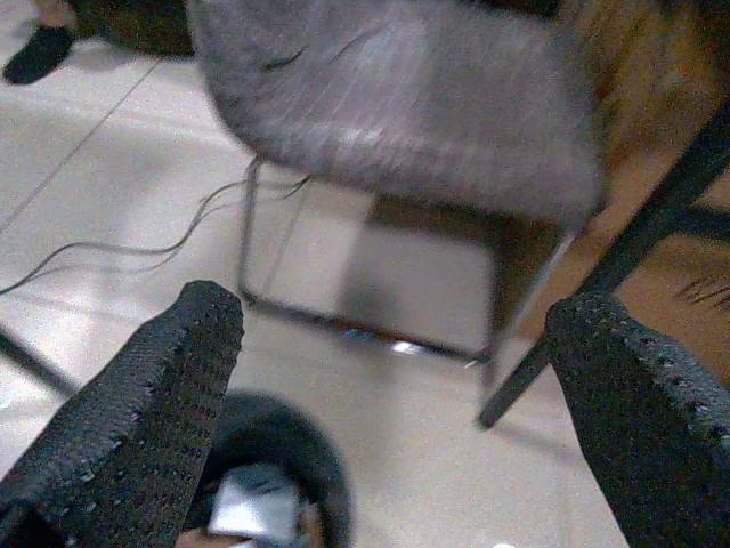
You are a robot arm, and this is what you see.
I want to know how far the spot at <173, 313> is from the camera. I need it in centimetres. The camera is 8 centimetres from the spot at <173, 313>.
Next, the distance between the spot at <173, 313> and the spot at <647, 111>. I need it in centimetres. It's about 56 centimetres.
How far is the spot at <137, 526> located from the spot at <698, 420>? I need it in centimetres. The distance is about 8 centimetres.
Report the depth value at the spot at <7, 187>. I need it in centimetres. Roughly 97 centimetres from the viewpoint.
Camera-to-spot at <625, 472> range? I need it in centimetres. Roughly 7 centimetres from the viewpoint.
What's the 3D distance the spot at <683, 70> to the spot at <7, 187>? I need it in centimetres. Roughly 119 centimetres in a straight line.
